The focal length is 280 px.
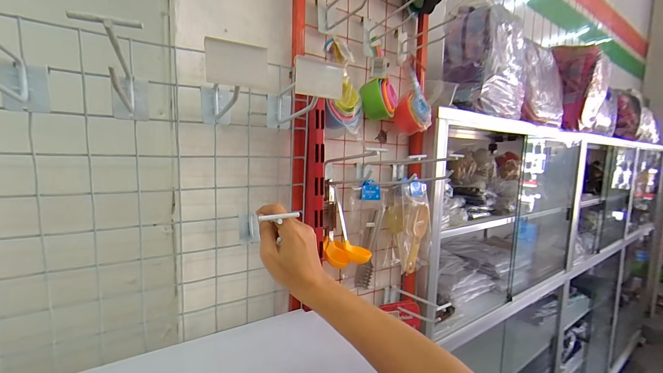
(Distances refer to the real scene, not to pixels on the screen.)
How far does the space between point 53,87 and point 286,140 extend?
0.313 metres

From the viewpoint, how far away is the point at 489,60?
2.494 feet

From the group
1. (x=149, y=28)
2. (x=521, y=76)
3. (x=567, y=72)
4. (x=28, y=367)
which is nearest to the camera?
(x=28, y=367)

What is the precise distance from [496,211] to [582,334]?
1.557 meters

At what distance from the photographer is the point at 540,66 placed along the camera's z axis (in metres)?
1.043

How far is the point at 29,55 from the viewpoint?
1.052 feet

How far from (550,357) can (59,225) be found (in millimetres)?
2056

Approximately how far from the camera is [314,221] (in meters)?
0.496

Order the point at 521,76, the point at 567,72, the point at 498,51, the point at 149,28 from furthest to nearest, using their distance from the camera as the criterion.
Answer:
the point at 567,72 > the point at 521,76 > the point at 498,51 > the point at 149,28

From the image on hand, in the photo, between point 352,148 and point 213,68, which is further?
point 352,148

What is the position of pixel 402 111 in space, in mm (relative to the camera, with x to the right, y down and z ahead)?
(162, -170, 631)

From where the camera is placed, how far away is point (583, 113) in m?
1.138

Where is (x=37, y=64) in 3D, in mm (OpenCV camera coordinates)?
(-342, -142, 324)

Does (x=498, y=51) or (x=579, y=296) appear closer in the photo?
(x=498, y=51)

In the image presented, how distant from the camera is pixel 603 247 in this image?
5.624 ft

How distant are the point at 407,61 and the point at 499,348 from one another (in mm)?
1150

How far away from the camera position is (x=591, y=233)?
1916mm

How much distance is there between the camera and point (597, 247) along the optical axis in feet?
5.554

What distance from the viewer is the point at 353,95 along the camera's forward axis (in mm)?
530

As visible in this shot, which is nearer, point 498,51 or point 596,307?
point 498,51

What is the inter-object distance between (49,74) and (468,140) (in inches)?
72.69

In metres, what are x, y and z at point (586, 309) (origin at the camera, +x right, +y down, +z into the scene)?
(1.624, 0.782, 1.773)

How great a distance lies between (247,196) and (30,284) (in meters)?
0.289
